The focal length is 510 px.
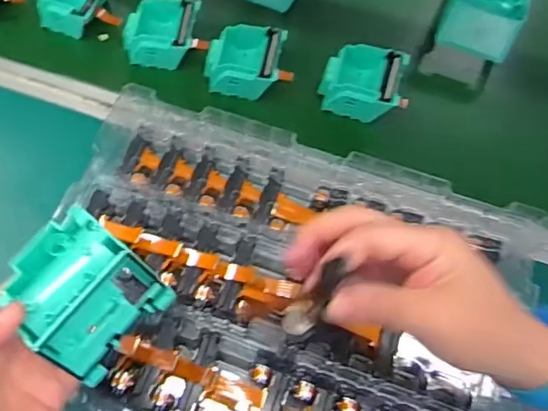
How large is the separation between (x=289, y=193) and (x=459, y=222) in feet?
0.478

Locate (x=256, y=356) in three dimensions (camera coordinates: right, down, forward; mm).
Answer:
(-14, 115, 387)

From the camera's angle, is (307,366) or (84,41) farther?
(84,41)

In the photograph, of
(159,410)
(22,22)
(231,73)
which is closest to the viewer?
(159,410)

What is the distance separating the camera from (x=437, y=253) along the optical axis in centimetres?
27.3

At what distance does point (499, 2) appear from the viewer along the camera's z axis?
2.225 ft

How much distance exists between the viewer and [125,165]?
46.8cm

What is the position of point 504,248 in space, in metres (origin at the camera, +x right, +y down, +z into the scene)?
(0.191, 0.037, 0.459)

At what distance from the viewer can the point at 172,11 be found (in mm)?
595

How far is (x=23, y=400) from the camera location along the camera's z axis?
0.919ft

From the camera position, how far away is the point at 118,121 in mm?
481

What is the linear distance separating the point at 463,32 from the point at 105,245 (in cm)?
52.7

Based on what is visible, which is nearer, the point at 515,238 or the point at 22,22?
the point at 515,238

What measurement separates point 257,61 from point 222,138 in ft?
0.559

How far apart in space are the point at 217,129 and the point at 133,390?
241 mm

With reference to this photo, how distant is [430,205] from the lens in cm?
46.2

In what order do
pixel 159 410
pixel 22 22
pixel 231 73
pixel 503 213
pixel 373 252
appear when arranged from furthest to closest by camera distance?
1. pixel 22 22
2. pixel 231 73
3. pixel 503 213
4. pixel 159 410
5. pixel 373 252

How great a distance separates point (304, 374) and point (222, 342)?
0.065m

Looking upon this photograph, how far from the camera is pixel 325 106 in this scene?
59.3 cm

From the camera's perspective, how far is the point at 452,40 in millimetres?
646

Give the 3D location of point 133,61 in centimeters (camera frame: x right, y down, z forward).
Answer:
(-16.5, -16.8, 59.2)

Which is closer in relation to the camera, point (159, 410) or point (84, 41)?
point (159, 410)

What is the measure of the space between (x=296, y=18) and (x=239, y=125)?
29.7cm
